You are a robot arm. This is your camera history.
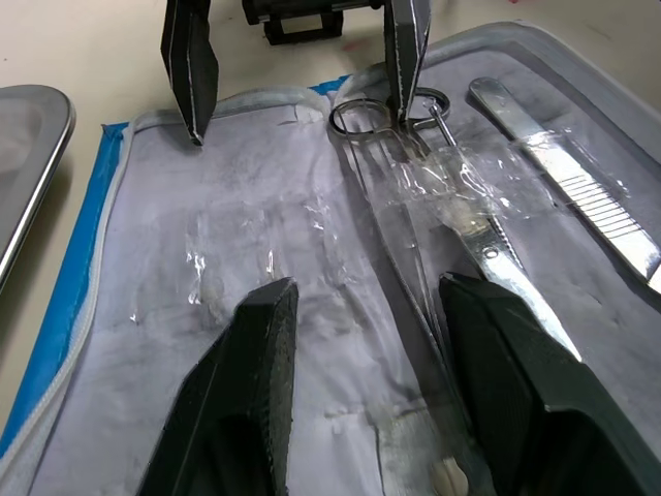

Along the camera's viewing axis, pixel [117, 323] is 10.4cm out.
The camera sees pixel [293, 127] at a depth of 14.9cm.
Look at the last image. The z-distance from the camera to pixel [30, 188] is 13.1cm.
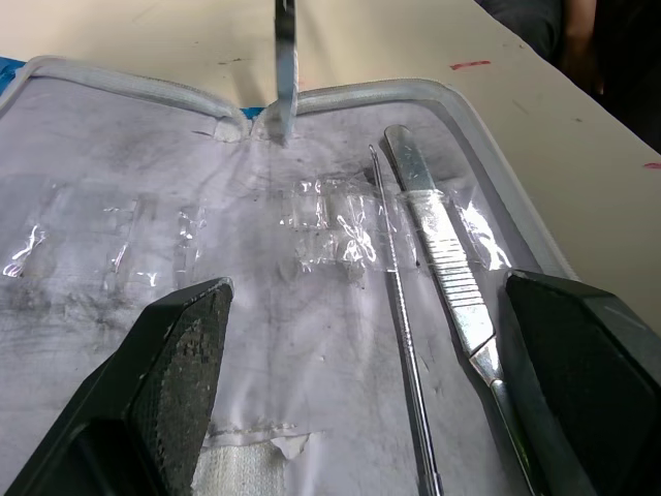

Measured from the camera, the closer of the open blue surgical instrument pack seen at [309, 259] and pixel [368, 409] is pixel [368, 409].
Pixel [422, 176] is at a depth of 12.9cm.
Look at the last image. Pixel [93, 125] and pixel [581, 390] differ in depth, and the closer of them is pixel [581, 390].
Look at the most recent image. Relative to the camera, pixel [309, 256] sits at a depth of 10.7cm.
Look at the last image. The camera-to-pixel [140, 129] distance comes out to 14.6cm.
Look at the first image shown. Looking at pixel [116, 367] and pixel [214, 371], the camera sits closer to pixel [214, 371].
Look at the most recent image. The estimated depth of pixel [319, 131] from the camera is 14.5cm.
